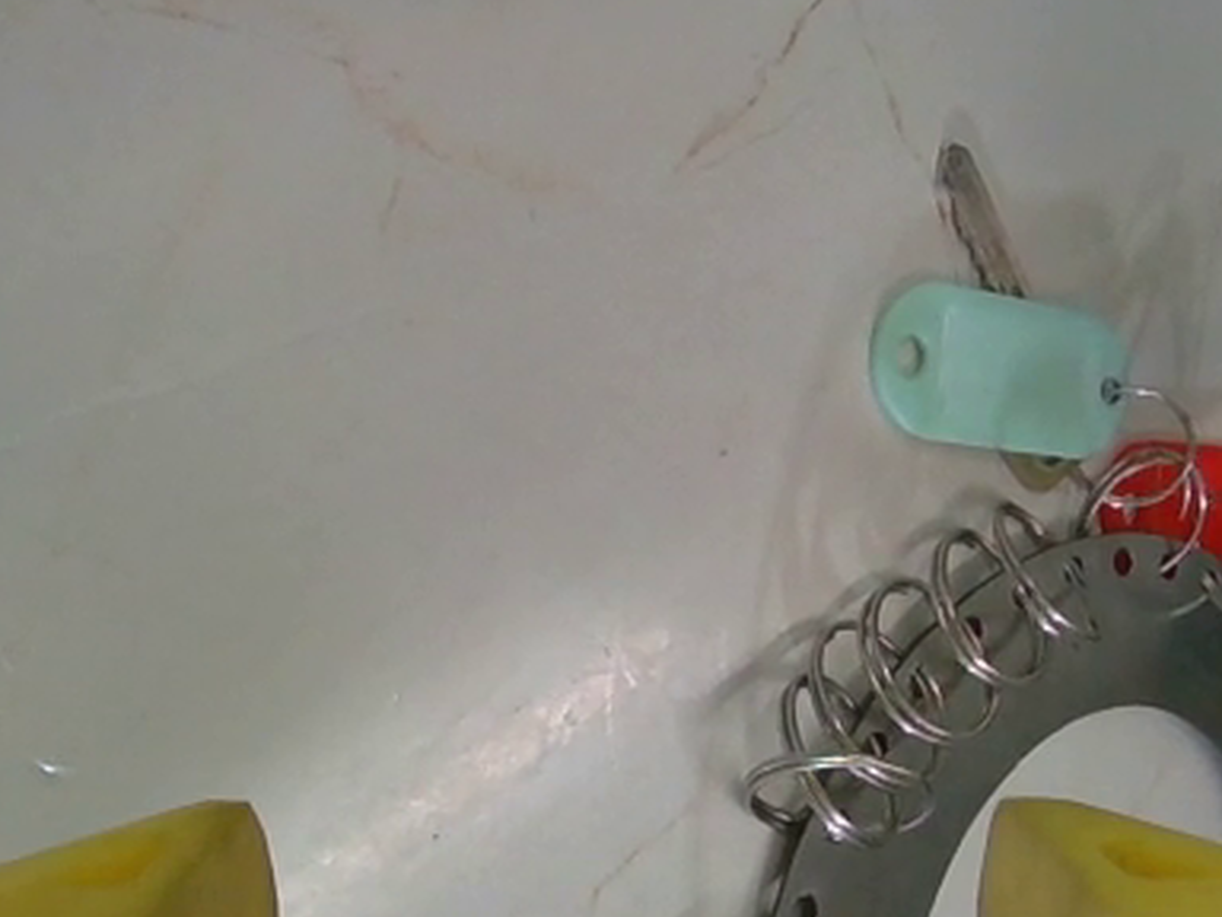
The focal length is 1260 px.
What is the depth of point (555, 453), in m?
0.144
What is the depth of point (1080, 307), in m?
0.194
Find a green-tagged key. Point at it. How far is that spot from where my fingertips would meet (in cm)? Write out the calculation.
Where the fingertips would meet: at (627, 865), depth ≈ 9.4 cm
Green-tagged key: at (991, 370), depth ≈ 18.1 cm
Forward = object depth - fingertip depth = 18.1 - 9.4 = 8.7 cm
Right of the fingertips ≈ 5.4 cm
Down from the fingertips ≈ -3.9 cm
Total distance = sqrt(forward^2 + right^2 + down^2) = sqrt(8.7^2 + 5.4^2 + (-3.9)^2) = 11.0 cm
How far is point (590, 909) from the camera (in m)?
0.146
